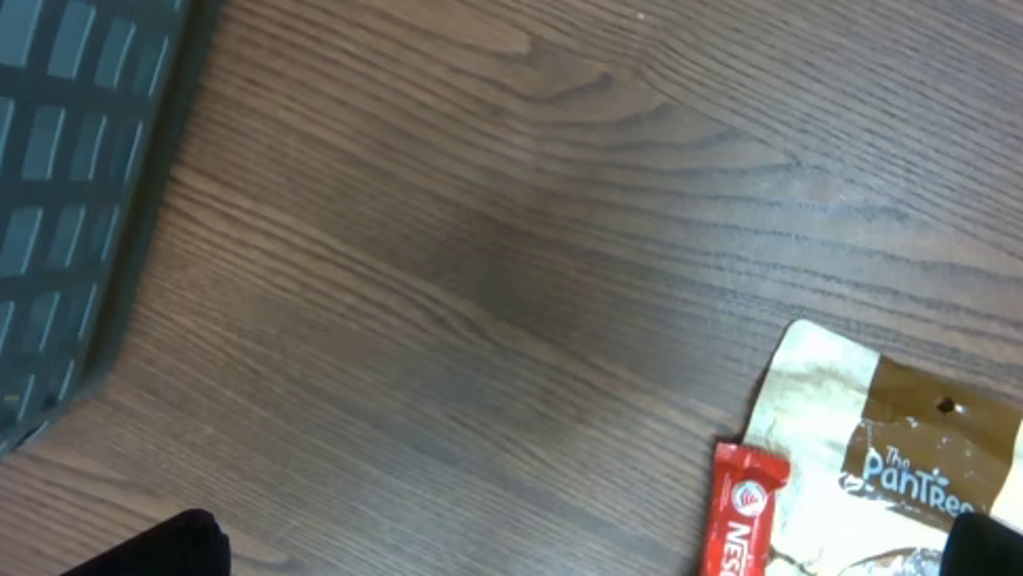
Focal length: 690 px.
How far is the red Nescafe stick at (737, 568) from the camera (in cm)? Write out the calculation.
True size ≈ 2.7 cm
Edge pixels: (702, 563), (762, 572)
Size in pixels = √((762 − 702)² + (572 − 563)²) = 61 px
Distance from the camera = focal length × true size / size in pixels = 690 × 2.7 / 61 = 30.5 cm
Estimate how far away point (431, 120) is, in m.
0.32
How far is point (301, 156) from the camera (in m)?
0.32
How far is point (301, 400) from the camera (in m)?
0.34
